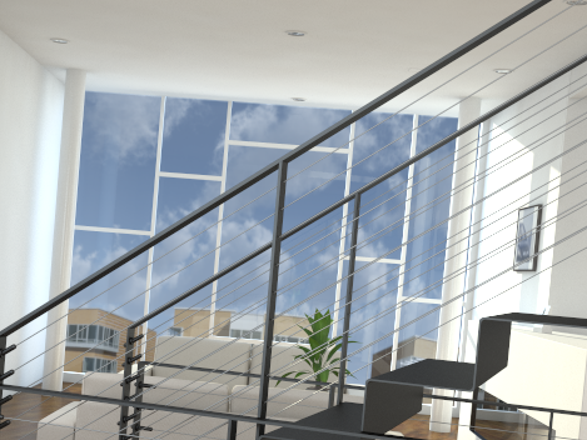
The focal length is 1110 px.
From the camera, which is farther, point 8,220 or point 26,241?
point 26,241

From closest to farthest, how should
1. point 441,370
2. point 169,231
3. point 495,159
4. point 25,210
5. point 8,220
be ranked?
point 169,231 < point 441,370 < point 8,220 < point 25,210 < point 495,159

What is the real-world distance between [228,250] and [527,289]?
9.10ft

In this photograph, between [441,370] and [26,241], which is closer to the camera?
[441,370]

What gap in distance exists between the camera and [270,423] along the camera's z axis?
258 centimetres

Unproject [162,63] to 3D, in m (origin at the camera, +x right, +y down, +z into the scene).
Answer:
(-0.90, -1.06, 7.61)

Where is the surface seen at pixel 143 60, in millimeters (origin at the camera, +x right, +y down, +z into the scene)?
(-1019, -1076, 7563)

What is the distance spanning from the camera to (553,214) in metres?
6.74

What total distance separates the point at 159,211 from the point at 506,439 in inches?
157

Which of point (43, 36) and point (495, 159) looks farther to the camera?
point (495, 159)

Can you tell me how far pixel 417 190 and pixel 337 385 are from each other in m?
5.66

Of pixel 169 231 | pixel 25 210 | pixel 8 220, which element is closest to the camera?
pixel 169 231

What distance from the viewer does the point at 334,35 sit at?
20.9 feet

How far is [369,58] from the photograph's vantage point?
274 inches

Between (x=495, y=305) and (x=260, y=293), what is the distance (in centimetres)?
195

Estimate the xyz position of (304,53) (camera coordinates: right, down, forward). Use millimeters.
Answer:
(62, -1016, 6938)

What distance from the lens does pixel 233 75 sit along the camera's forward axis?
7.91m

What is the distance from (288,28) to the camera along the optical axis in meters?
6.27

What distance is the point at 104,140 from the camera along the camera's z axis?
9.12m

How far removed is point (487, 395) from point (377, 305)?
2523 mm

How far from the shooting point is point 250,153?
9.13m

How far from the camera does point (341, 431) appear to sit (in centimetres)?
253

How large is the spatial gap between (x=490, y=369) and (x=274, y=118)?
21.1 feet
